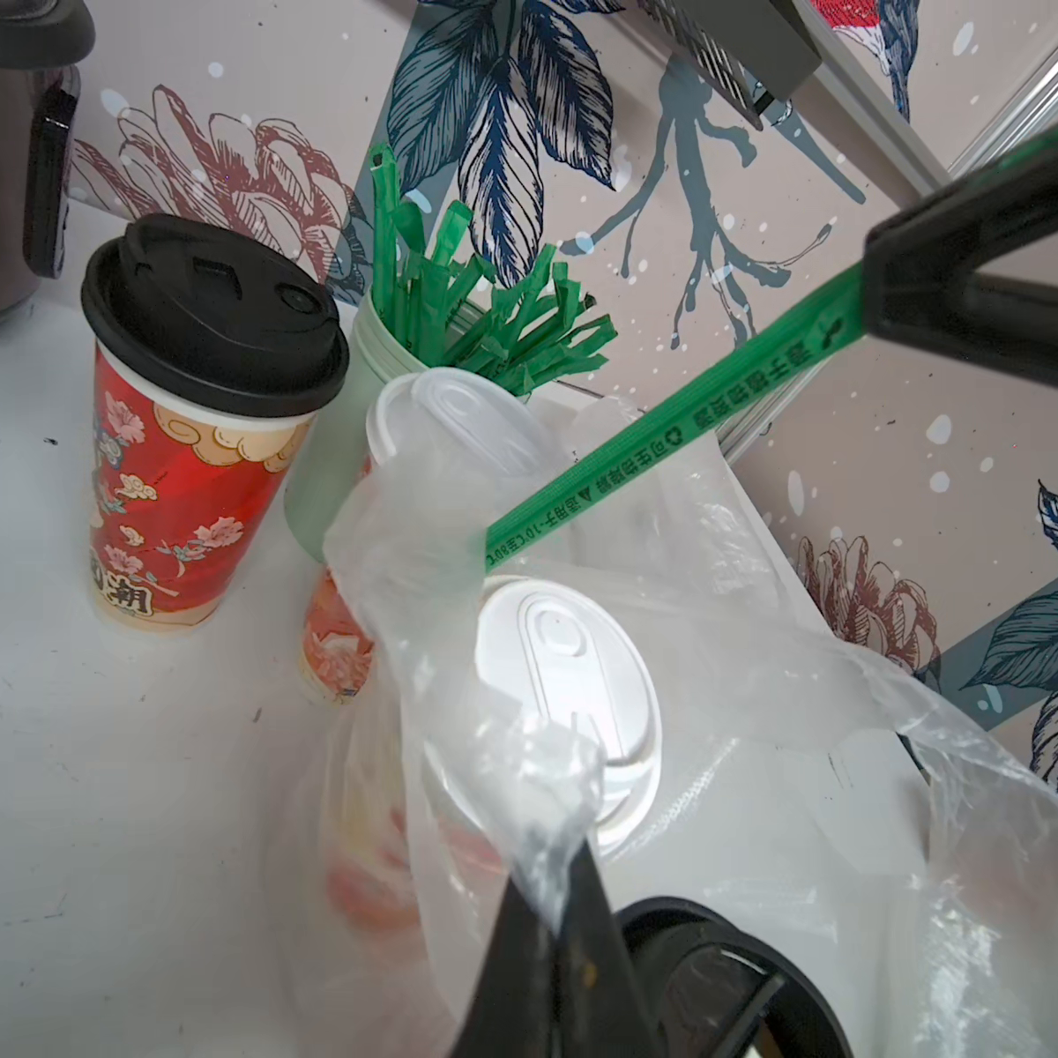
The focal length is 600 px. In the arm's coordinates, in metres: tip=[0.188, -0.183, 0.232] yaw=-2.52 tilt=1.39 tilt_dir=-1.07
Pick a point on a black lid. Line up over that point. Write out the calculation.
Black lid: at (201, 306)
Spot straight below the gripper: below the picture
Error right in the picture ≈ -0.109 m
Error up in the picture ≈ 0.153 m
Picture right, in the arm's axes = (cos(yaw), sin(yaw)) = (cos(-2.52), sin(-2.52)) = (-0.813, -0.582)
Picture up, in the arm's axes = (-sin(yaw), cos(yaw)) = (0.582, -0.813)
Move = error right · picture right + error up · picture up = -0.109 · (-0.813, -0.582) + 0.153 · (0.582, -0.813) = (0.178, -0.061) m
Goal = tip + move = (0.188, -0.183) + (0.178, -0.061) = (0.366, -0.244) m
Length of the move = √(0.178² + (-0.061)²) = 0.188 m
Lined up to begin with (within 0.02 m)? 0.188 ≥ 0.02, so no
